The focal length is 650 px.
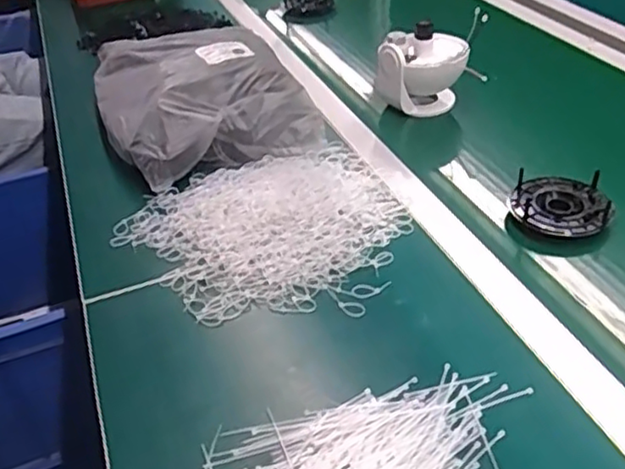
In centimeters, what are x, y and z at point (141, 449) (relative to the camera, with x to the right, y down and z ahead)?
(-12.8, 16.2, 49.0)

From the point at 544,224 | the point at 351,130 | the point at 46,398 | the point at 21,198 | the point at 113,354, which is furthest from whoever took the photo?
the point at 351,130

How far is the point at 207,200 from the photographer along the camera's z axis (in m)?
0.723

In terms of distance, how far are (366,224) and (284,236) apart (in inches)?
3.42

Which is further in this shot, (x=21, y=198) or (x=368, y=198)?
(x=21, y=198)

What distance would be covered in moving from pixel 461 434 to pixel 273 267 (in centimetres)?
24.4

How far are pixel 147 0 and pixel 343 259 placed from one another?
868 millimetres

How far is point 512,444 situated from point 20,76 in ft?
4.004

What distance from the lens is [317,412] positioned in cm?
50.5

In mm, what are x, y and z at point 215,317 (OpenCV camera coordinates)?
(-89, 76, 597)

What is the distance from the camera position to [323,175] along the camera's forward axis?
0.744m

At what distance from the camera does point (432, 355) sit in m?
0.537

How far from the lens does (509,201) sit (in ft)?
2.258

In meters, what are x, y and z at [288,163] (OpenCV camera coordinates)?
(-0.029, -0.084, 0.777)

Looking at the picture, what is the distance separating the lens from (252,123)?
78.6cm

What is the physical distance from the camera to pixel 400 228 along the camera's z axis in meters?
0.676

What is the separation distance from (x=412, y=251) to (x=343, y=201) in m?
0.099

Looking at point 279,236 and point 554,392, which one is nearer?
point 554,392

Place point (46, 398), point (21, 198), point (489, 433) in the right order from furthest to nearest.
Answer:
point (21, 198)
point (46, 398)
point (489, 433)

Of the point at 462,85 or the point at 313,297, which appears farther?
the point at 462,85

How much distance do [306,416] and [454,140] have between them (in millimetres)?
525

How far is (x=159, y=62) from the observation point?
2.872 ft

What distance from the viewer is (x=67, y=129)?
3.078 feet
